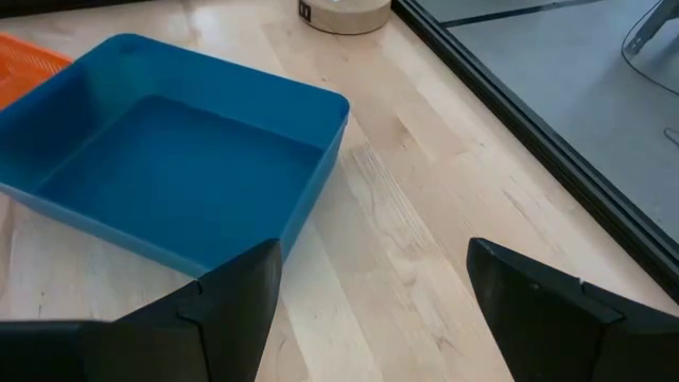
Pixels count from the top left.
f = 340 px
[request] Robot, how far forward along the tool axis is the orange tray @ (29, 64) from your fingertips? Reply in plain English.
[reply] The orange tray: 281 millimetres.
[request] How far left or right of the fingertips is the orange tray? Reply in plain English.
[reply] 335 millimetres left.
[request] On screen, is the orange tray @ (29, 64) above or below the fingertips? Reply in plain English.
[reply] The orange tray @ (29, 64) appears above the fingertips in the photo.
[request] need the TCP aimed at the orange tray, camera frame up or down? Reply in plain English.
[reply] It has to go up to point at the orange tray.
